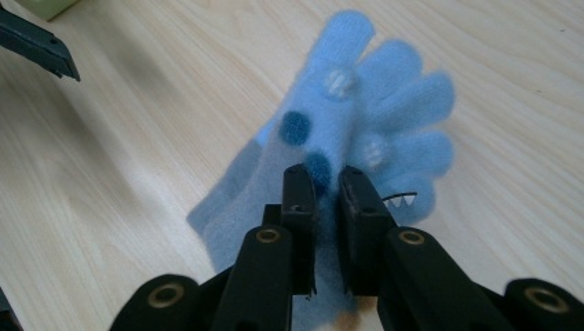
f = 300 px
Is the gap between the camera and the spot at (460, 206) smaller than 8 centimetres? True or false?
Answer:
False.
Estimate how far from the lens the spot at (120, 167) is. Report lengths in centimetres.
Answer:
~21.1 centimetres.
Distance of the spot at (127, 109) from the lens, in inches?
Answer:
~8.7 inches.
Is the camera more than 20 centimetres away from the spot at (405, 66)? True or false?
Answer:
False.
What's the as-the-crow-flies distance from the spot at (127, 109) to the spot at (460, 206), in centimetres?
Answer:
~23.9 centimetres.
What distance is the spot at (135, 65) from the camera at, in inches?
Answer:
~9.1 inches.
